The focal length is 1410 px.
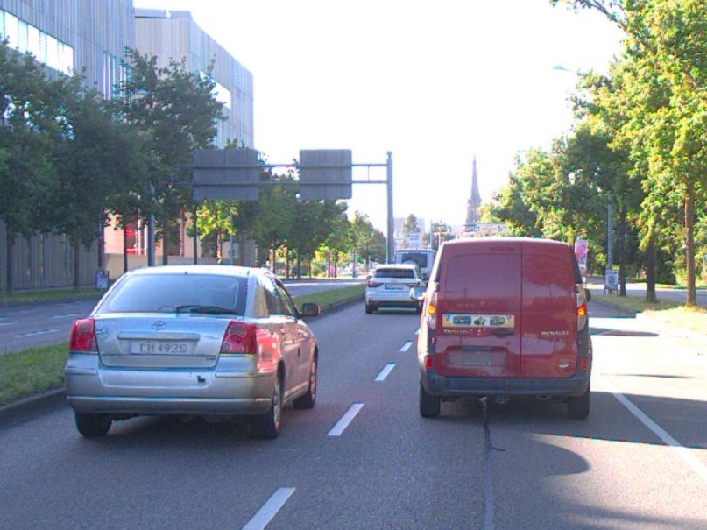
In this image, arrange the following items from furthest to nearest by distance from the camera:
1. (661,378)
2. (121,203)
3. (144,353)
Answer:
1. (121,203)
2. (661,378)
3. (144,353)

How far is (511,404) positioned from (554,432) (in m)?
0.52

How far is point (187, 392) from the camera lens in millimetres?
11062

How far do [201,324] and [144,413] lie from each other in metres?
0.78

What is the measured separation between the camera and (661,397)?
1641 cm

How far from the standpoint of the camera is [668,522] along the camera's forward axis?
331 inches

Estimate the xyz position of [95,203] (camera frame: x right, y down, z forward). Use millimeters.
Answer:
(-12218, -2799, 69657)

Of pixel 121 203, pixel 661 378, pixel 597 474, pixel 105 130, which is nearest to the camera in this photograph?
pixel 597 474

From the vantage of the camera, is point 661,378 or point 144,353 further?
point 661,378

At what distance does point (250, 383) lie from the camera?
37.1 ft

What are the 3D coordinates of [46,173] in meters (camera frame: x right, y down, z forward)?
(-13.44, -3.89, 64.50)

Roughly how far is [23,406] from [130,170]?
2305 inches

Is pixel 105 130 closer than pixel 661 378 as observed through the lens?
No

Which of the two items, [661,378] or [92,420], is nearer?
[92,420]

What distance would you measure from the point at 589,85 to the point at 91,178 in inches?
1476

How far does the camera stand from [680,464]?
10.9m

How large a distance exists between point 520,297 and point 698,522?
513 centimetres

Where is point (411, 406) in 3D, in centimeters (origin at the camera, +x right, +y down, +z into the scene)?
(63, 146, 1532)

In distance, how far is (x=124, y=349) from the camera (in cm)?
1112

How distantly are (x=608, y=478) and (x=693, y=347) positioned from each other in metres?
16.4

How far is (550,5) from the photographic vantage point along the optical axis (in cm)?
3169

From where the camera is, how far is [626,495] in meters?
9.36

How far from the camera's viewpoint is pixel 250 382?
11.3 m
